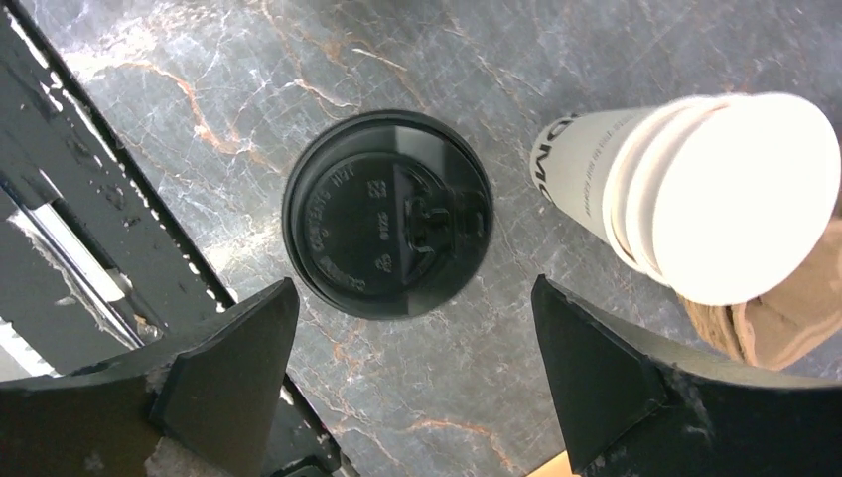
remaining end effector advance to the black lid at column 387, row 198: 39 mm.
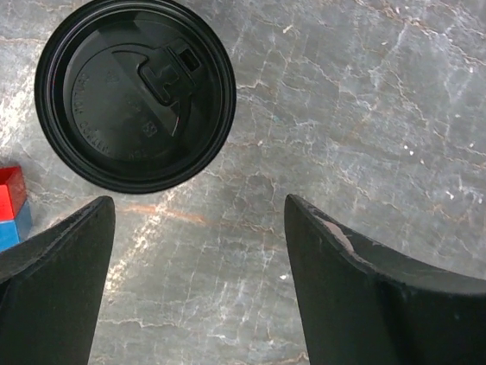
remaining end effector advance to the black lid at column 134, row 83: 65 mm.
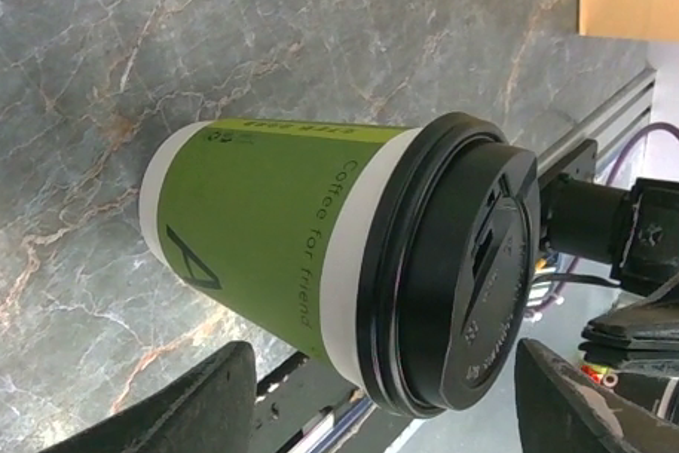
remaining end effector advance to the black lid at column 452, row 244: 23 mm.
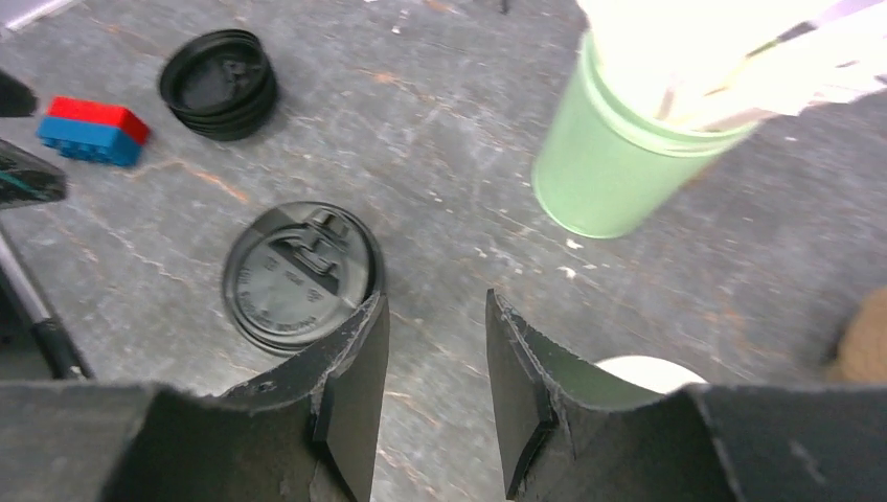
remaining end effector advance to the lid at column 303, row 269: 66 mm.
